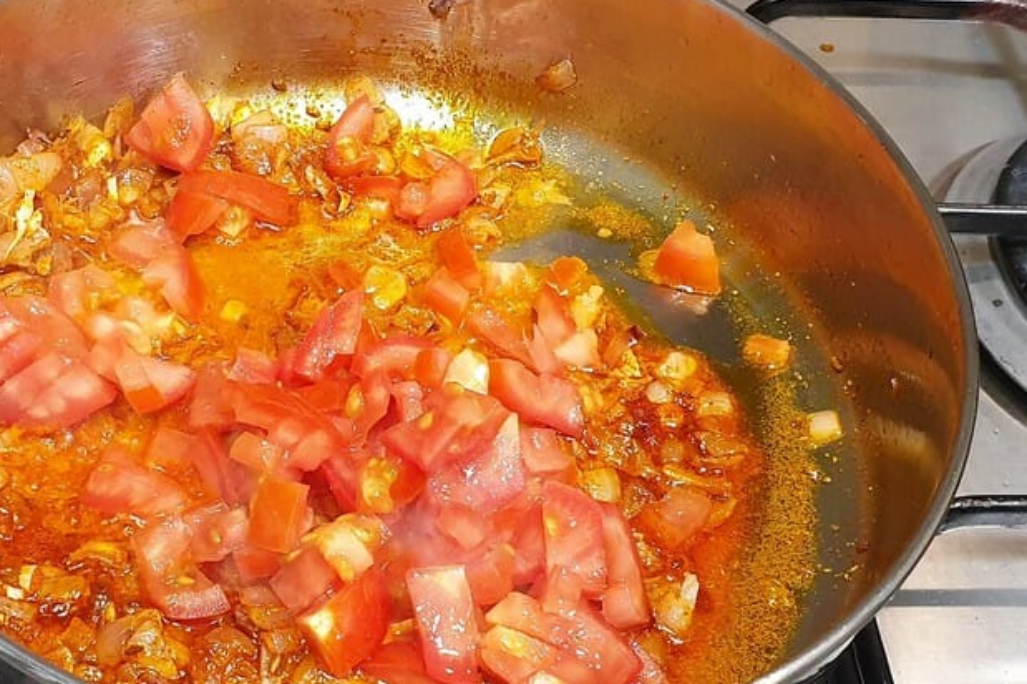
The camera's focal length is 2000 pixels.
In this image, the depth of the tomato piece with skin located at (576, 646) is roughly 435 millimeters.
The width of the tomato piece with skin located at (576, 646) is 16 millimeters.
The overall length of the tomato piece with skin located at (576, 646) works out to 33 millimeters.
